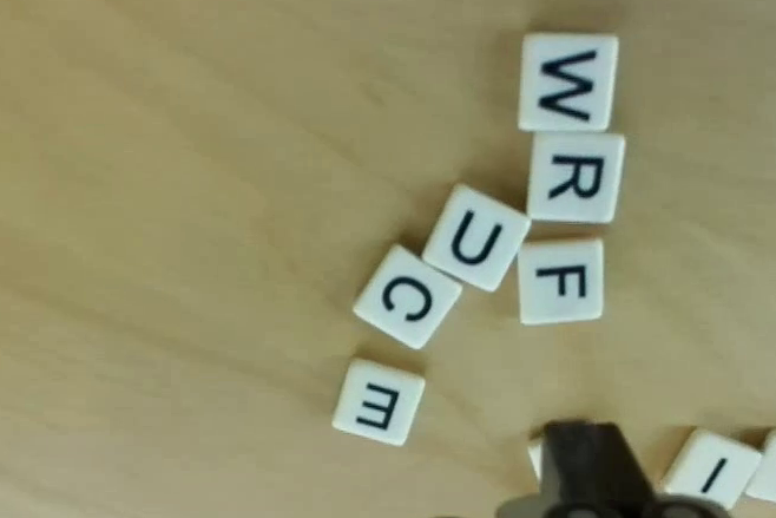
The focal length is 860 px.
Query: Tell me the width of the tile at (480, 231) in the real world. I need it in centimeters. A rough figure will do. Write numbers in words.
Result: Two centimetres
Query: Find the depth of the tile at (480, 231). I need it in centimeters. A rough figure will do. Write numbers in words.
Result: Nineteen centimetres
